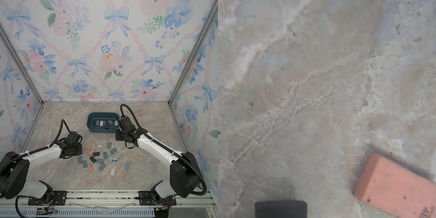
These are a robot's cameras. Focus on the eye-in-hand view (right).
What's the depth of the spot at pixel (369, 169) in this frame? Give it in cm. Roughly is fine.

It's roughly 11 centimeters from the lens.

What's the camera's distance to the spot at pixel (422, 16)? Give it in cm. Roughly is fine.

The camera is 13 centimeters from the spot at pixel (422, 16).

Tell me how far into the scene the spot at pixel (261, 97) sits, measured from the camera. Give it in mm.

98 millimeters, roughly.

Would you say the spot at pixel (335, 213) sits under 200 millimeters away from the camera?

Yep.

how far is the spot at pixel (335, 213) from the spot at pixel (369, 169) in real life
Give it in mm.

Roughly 29 millimeters.

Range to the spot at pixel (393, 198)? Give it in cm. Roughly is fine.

Roughly 11 centimeters from the viewpoint.

